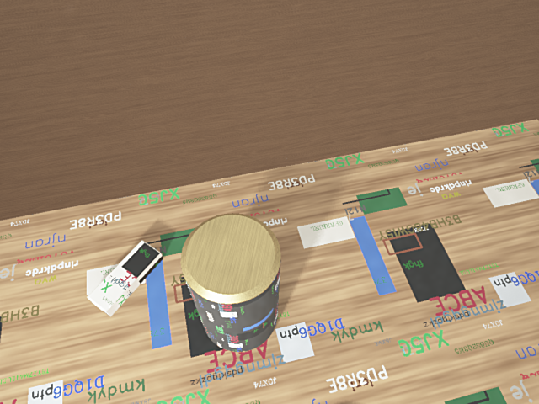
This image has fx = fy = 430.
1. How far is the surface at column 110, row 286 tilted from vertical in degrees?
90 degrees.
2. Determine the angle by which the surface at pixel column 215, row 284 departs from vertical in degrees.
90 degrees.
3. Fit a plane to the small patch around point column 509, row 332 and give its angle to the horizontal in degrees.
0 degrees.
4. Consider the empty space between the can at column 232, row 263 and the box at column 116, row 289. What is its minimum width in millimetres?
60 millimetres.
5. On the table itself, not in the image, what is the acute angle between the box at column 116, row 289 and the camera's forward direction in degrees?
34 degrees.
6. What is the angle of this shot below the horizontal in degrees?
56 degrees.
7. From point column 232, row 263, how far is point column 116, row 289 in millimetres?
157 millimetres.
